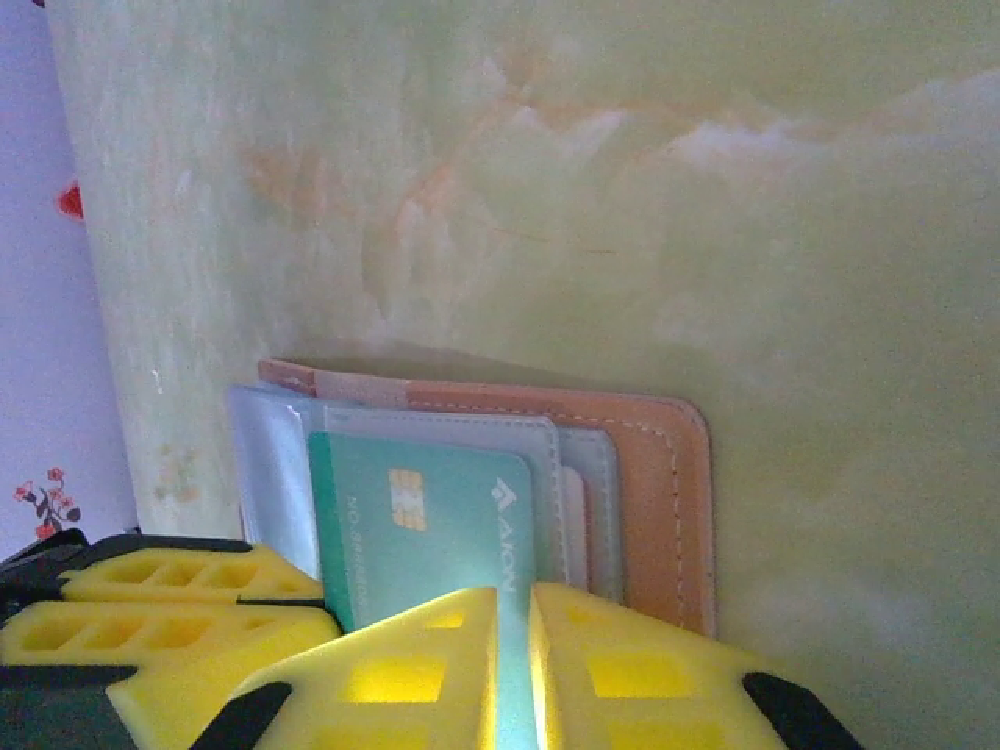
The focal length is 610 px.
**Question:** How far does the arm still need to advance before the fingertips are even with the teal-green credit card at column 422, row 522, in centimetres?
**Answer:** About 1.8 centimetres

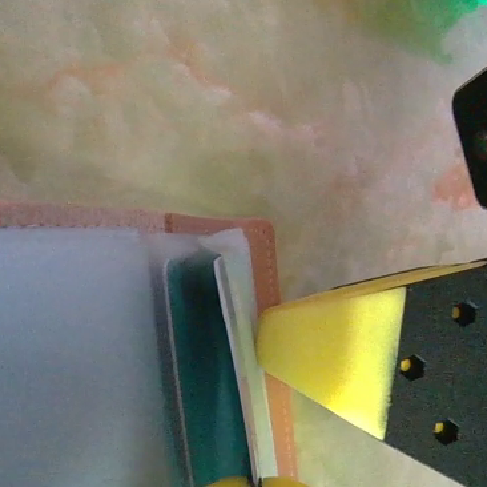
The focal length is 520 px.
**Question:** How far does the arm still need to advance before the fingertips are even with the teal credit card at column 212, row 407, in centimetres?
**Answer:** About 3.6 centimetres

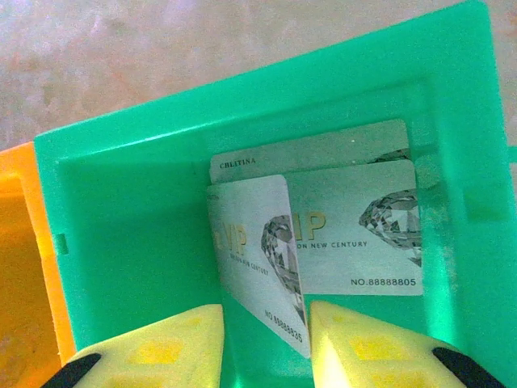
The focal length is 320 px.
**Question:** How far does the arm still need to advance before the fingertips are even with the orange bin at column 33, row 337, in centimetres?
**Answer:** About 6.6 centimetres

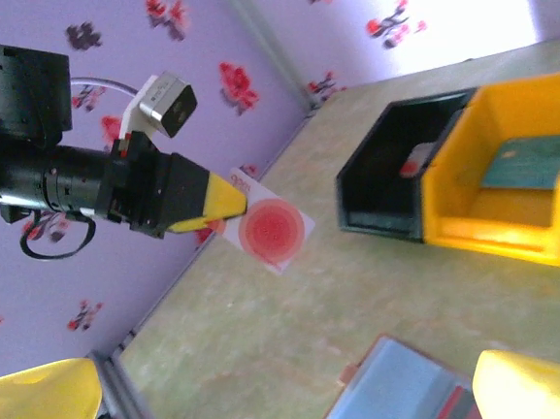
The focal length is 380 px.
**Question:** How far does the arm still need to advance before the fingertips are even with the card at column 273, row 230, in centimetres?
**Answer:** About 21.0 centimetres

